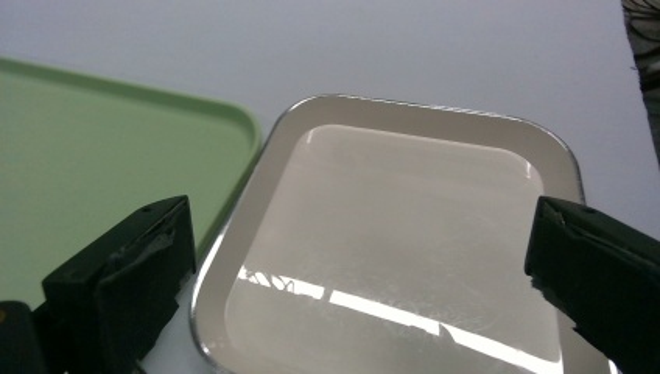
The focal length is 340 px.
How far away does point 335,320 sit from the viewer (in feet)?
0.47

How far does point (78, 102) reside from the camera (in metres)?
0.24

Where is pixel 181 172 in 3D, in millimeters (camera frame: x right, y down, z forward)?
(-86, -8, 196)

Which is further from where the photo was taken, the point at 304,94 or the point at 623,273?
the point at 304,94

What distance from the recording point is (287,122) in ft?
0.63

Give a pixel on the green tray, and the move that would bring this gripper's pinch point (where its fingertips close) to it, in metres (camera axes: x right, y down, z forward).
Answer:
(94, 170), offset (-0.150, -0.016, 0.089)

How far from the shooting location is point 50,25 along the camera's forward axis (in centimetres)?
31.5

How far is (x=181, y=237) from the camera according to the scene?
0.08m

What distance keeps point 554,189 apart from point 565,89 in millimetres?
89

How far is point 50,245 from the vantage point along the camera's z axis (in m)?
0.17

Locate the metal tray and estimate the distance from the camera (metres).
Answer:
[389,234], 0.165 metres

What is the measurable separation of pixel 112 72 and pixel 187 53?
0.193 feet

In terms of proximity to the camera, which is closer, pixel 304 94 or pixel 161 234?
pixel 161 234

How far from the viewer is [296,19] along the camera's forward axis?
0.29 m

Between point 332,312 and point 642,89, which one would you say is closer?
point 332,312

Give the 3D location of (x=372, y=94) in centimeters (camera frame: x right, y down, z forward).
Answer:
(2.9, -6.2, 22.8)

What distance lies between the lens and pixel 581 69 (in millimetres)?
231

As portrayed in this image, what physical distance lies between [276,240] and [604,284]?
0.13 metres

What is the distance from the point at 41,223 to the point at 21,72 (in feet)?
0.51
